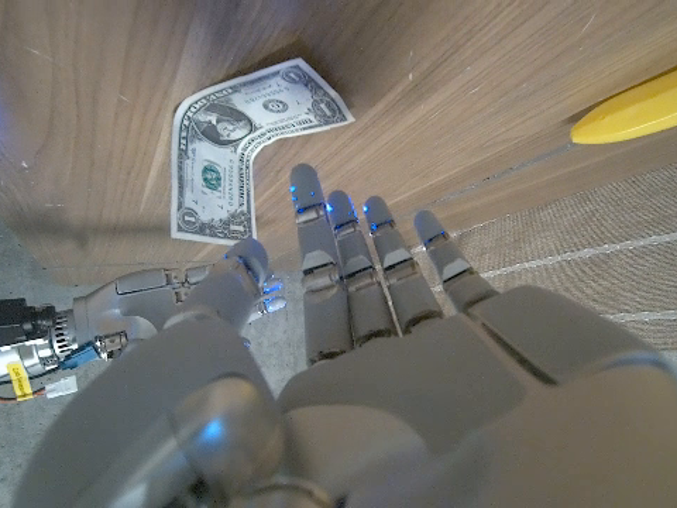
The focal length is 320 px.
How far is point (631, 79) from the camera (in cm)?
22.8
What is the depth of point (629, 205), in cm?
52.0
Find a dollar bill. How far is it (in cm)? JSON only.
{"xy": [278, 103], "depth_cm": 19.5}
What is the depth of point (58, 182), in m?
0.26
